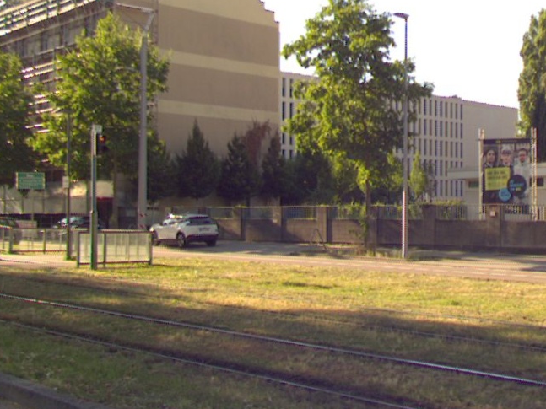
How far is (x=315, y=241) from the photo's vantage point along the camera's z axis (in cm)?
4003

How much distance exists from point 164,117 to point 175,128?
1087mm

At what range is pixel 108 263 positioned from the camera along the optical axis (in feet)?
75.5

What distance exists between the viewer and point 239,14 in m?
61.6

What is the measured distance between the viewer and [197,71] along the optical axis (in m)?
59.3

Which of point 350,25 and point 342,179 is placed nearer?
point 350,25

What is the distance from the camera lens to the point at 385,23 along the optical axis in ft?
99.8

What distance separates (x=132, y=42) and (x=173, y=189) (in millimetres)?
11750

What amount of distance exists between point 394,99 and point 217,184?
28.7 meters

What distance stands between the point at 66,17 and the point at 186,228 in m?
24.9

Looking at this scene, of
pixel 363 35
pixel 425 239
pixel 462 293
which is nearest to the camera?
pixel 462 293

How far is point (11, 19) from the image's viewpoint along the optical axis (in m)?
67.4

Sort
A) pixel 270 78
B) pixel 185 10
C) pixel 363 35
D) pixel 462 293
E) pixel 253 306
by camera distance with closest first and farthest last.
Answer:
pixel 253 306
pixel 462 293
pixel 363 35
pixel 185 10
pixel 270 78

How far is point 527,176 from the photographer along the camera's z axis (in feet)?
106

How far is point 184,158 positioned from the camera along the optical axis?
56479mm

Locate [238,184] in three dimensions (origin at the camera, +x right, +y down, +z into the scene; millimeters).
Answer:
(-2265, -1350, 57692)

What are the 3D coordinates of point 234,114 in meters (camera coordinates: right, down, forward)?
(-2.68, -6.36, 61.32)

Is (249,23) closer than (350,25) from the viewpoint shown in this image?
No

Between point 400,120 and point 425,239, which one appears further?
point 425,239

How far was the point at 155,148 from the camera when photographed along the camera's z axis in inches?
1925

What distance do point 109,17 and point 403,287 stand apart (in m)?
42.8

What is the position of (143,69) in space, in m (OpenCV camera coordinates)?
(-6.65, -6.85, 44.72)

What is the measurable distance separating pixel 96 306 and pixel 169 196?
1643 inches
